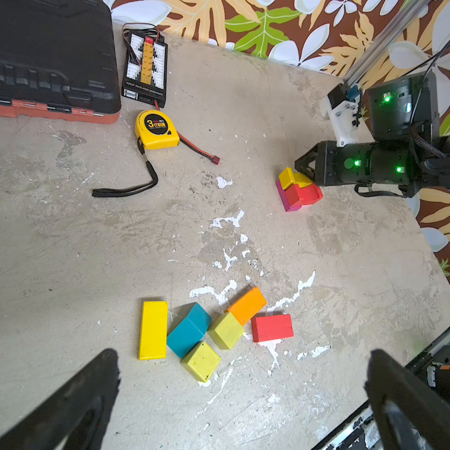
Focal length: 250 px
Measuring horizontal pixel position from the image's left edge, is the orange brick at (253, 302) nearer to that edge than the teal block at (185, 336)? no
If a divider were set up midway between the yellow brick at (153, 336) and the orange brick at (253, 302), which compartment would the orange brick at (253, 302) end up in, from the camera's view: right or left? right
